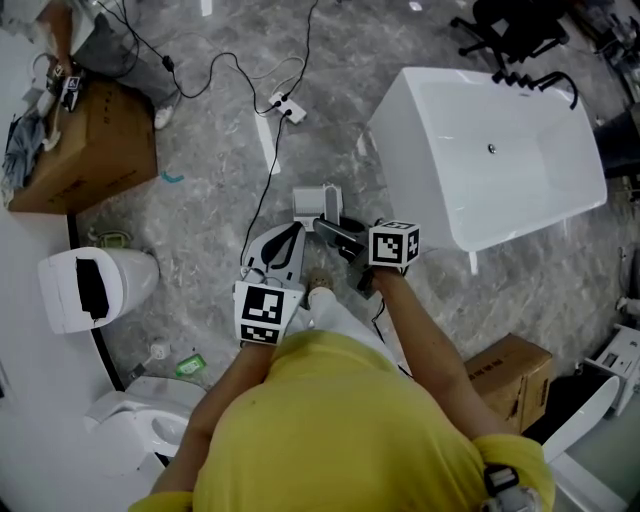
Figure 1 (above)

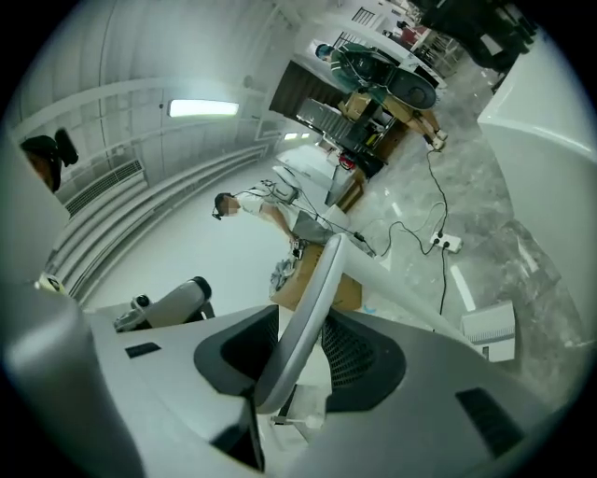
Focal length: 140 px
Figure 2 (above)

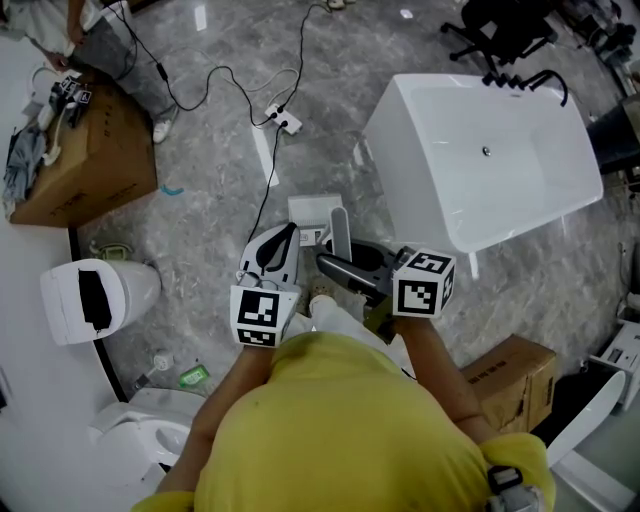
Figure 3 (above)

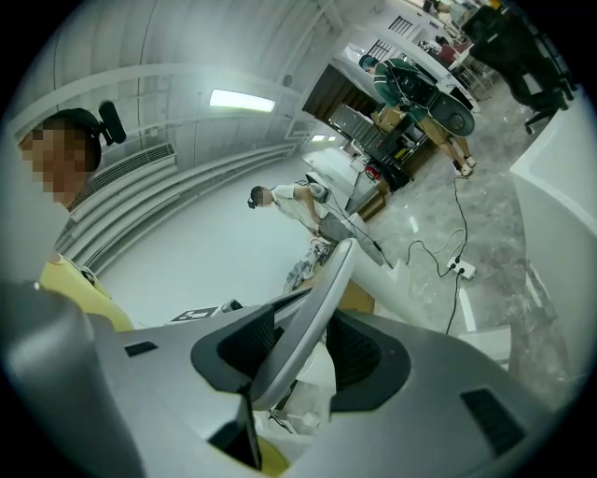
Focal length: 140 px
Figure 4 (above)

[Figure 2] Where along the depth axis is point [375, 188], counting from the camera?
About 6.8 feet
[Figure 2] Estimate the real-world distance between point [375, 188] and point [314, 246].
About 5.3 feet
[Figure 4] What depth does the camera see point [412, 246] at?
About 4.0 feet
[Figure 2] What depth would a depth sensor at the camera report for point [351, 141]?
About 8.2 feet
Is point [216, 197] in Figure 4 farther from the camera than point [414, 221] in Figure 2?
Yes
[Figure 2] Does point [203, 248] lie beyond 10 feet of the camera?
No
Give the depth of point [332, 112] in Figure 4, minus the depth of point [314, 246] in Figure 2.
5.0 feet
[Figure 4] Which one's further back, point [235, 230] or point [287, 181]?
Point [287, 181]
